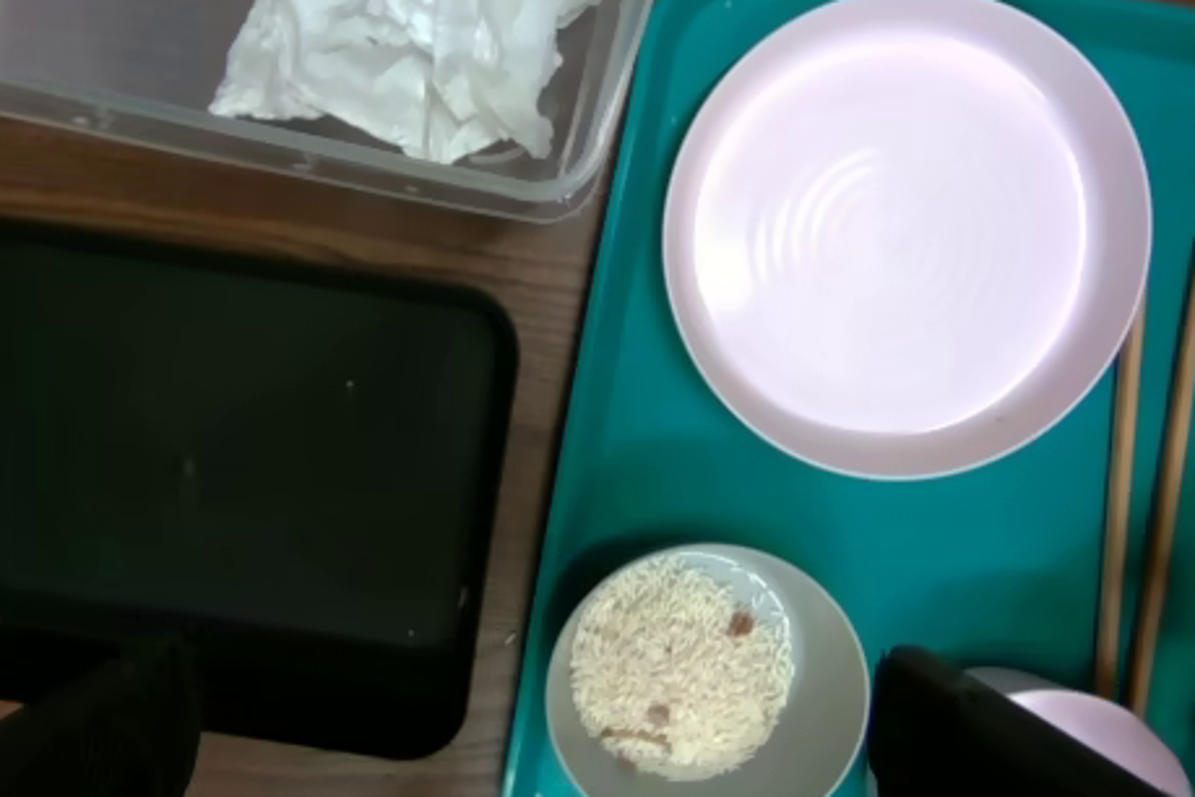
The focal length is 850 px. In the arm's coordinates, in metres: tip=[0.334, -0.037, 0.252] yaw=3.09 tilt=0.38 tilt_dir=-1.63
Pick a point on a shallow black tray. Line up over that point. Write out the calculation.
Shallow black tray: at (175, 459)
Where the gripper would land: (534, 414)
Offset right in the image ≈ -0.150 m
Offset up in the image ≈ -0.022 m
Image right, in the arm's axes = (cos(yaw), sin(yaw)) = (cos(3.09), sin(3.09)) = (-0.999, 0.052)
Image up, in the arm's axes = (-sin(yaw), cos(yaw)) = (-0.052, -0.999)
Move = offset right * image right + offset up * image up = -0.150 * (-0.999, 0.052) + (-0.022) * (-0.052, -0.999) = (0.151, 0.014) m
New position = tip + move = (0.334, -0.037) + (0.151, 0.014) = (0.485, -0.023) m
Distance to move = sqrt(0.151^2 + 0.014^2) = 0.152 m
Lined up to begin with (within 0.02 m)? 0.152 >= 0.02, so no
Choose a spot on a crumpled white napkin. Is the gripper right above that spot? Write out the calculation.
Crumpled white napkin: at (420, 27)
Where the gripper would land: (534, 414)
Offset right in the image ≈ -0.040 m
Offset up in the image ≈ 0.136 m
Image right, in the arm's axes = (cos(yaw), sin(yaw)) = (cos(3.09), sin(3.09)) = (-0.999, 0.052)
Image up, in the arm's axes = (-sin(yaw), cos(yaw)) = (-0.052, -0.999)
Move = offset right * image right + offset up * image up = -0.040 * (-0.999, 0.052) + 0.136 * (-0.052, -0.999) = (0.033, -0.138) m
New position = tip + move = (0.334, -0.037) + (0.033, -0.138) = (0.367, -0.175) m
Distance to move = sqrt(0.033^2 + (-0.138)^2) = 0.142 m
Lined up (within 0.02 m)? 0.142 >= 0.02, so no
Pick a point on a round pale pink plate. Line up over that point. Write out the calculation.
Round pale pink plate: at (907, 230)
Where the gripper would land: (534, 414)
Offset right in the image ≈ 0.147 m
Offset up in the image ≈ 0.076 m
Image right, in the arm's axes = (cos(yaw), sin(yaw)) = (cos(3.09), sin(3.09)) = (-0.999, 0.052)
Image up, in the arm's axes = (-sin(yaw), cos(yaw)) = (-0.052, -0.999)
Move = offset right * image right + offset up * image up = 0.147 * (-0.999, 0.052) + 0.076 * (-0.052, -0.999) = (-0.151, -0.068) m
New position = tip + move = (0.334, -0.037) + (-0.151, -0.068) = (0.183, -0.105) m
Distance to move = sqrt((-0.151)^2 + (-0.068)^2) = 0.166 m
Lined up to begin with (within 0.02 m)? 0.166 >= 0.02, so no
